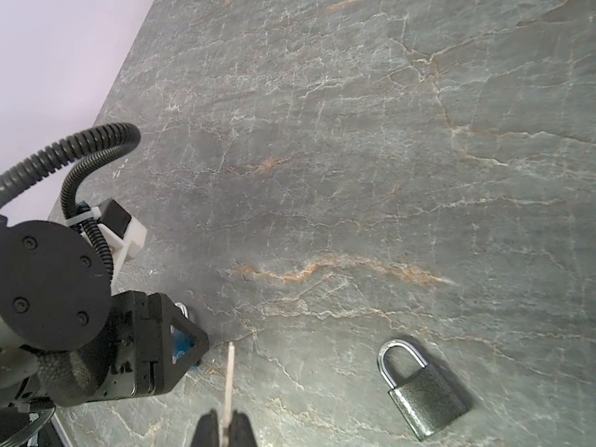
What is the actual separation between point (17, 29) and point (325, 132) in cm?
53.8

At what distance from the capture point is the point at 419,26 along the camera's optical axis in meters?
0.331

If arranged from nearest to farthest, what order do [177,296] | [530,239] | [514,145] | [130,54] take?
[530,239] < [514,145] < [177,296] < [130,54]

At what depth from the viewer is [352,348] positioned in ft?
0.860

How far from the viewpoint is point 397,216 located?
0.923ft

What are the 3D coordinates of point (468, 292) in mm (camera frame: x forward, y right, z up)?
(247, 100, -40)

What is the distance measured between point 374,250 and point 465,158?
0.082 m

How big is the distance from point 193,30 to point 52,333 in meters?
0.496

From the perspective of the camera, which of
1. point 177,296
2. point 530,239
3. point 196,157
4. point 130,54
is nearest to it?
point 530,239

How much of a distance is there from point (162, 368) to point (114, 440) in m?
0.172

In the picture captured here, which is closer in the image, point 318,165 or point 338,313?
point 338,313

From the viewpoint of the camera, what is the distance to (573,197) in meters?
0.242

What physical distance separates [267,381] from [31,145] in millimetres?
562

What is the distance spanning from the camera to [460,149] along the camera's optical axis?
11.00 inches

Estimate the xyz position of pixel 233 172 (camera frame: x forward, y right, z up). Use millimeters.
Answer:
(374, -71, 50)

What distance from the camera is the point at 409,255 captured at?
0.881 feet

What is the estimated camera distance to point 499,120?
27.5 cm

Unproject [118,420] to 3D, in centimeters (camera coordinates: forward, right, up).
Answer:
(33.1, -18.4, -19.0)

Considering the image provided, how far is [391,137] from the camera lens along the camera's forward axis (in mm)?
306

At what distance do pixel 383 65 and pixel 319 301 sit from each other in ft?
0.648

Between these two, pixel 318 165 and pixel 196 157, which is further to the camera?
pixel 196 157

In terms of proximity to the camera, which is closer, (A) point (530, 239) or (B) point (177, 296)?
(A) point (530, 239)

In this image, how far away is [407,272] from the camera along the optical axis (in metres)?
0.265
